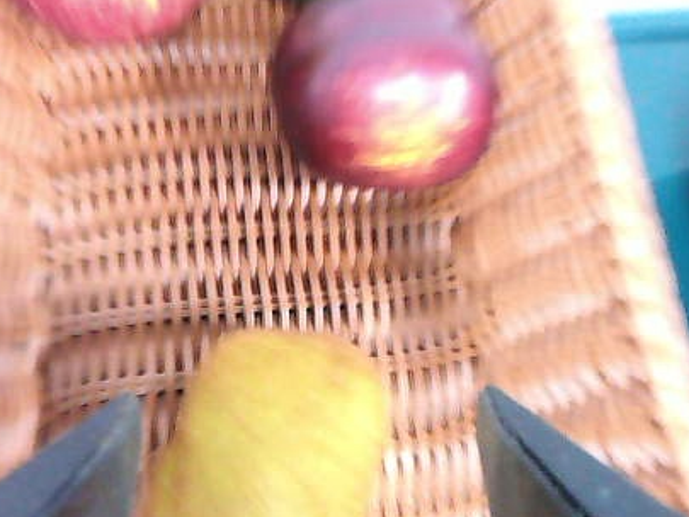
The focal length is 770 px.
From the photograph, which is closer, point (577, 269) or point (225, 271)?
point (577, 269)

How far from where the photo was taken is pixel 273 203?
24.6 centimetres

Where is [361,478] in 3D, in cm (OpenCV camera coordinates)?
(0.4, 5.2, 18.4)

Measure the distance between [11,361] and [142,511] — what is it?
55mm

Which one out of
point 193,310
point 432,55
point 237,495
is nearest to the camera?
point 237,495

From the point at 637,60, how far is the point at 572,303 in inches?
5.09

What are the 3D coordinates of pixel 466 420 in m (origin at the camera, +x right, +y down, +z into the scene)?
(0.037, 0.049, 0.239)

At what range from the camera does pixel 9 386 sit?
0.676 ft

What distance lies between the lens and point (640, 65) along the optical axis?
29.5 centimetres

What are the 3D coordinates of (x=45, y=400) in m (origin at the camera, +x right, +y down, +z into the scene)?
(-0.085, 0.040, 0.219)

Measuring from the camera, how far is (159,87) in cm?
24.9

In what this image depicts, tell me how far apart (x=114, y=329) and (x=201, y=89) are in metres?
0.08

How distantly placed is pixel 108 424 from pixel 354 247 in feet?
0.48

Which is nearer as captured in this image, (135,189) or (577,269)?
(577,269)

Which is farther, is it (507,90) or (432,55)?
(507,90)

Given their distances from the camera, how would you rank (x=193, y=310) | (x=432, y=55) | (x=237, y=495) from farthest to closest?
(x=193, y=310) → (x=432, y=55) → (x=237, y=495)

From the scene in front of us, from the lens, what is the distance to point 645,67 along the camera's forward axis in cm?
29.5

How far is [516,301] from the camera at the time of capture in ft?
0.76

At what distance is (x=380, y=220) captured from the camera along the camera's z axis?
0.25 meters

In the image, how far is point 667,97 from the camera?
0.962 feet

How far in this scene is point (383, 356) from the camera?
0.786 feet

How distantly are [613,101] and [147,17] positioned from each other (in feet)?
0.44

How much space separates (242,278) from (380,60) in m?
0.08
